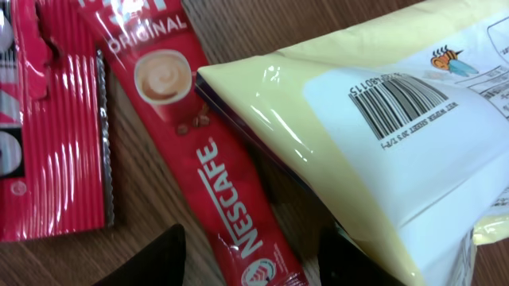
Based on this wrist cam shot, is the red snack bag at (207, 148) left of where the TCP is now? Yes
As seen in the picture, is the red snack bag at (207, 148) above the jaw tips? Yes
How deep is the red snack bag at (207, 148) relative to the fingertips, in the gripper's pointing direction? ~0.4 in
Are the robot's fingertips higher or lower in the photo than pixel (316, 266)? Higher
